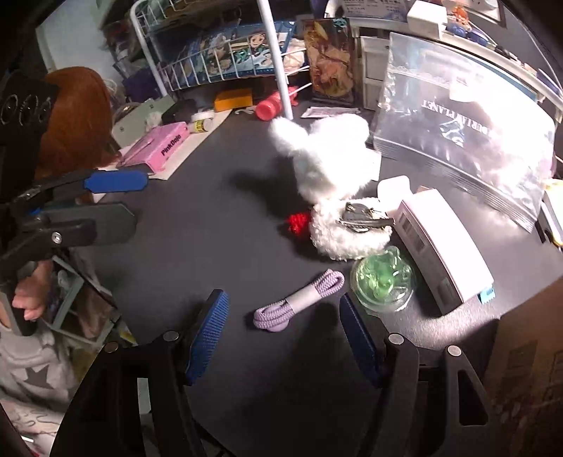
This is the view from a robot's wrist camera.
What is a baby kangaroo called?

A joey

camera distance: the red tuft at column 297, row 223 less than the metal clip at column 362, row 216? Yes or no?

no

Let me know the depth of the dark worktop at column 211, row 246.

Approximately 180 millimetres.

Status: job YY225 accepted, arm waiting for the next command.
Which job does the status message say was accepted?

YY225

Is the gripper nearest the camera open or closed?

It is open, with its two blue-padded fingers spread apart.

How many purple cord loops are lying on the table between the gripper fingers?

There is one.

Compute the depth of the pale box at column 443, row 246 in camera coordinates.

Depth: 110 millimetres.

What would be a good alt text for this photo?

An open gripper reaches towards a small purple cord loop on a cluttered dark table.

